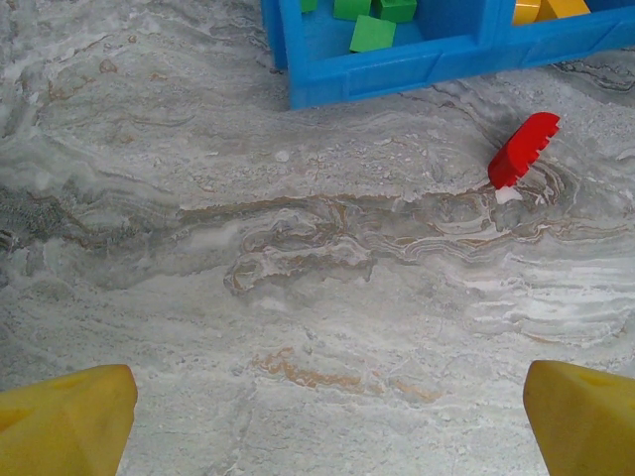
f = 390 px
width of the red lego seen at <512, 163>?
25 mm
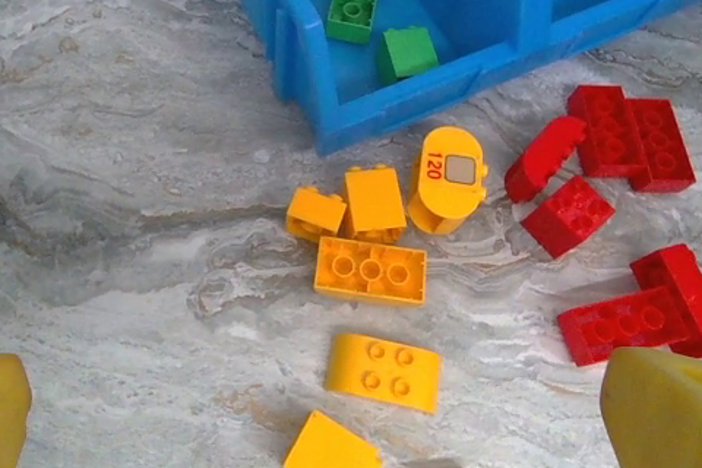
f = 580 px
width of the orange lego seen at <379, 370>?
31 mm
